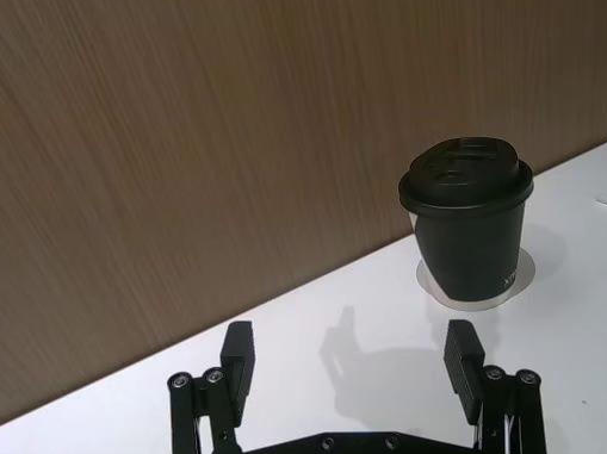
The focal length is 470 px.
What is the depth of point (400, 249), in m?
0.442
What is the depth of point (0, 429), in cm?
34.5
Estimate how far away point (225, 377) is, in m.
0.156
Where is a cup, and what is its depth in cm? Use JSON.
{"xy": [468, 219], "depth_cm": 29.3}
